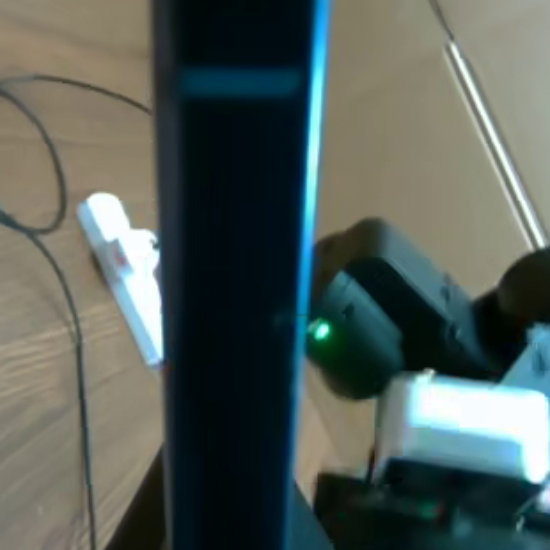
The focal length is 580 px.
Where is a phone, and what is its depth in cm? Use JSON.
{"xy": [233, 212], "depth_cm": 4.8}
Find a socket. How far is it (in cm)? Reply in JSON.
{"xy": [123, 268], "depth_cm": 64.3}
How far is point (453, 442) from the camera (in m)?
0.169
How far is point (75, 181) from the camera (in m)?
0.686
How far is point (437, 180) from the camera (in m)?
0.894
